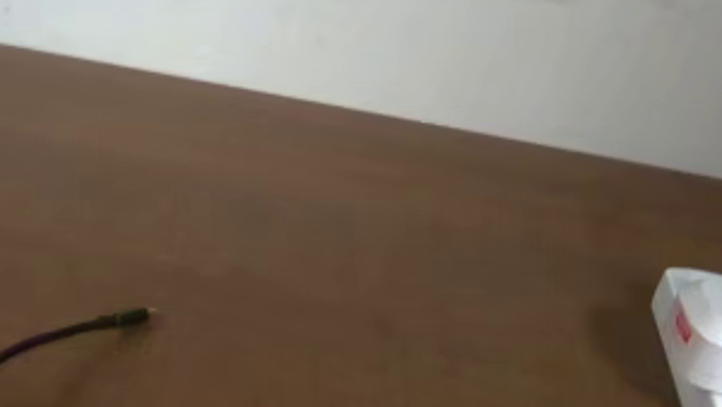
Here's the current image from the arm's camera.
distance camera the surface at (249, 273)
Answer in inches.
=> The depth is 16.6 in.
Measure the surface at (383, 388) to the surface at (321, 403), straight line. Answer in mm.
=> Roughly 32 mm in a straight line.
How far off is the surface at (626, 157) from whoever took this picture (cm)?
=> It's about 63.6 cm away.
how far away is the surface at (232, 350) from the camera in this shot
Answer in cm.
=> Close to 36.9 cm.
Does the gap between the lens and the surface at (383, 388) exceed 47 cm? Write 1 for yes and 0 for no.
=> 0
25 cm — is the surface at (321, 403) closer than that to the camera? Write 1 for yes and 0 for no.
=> 0
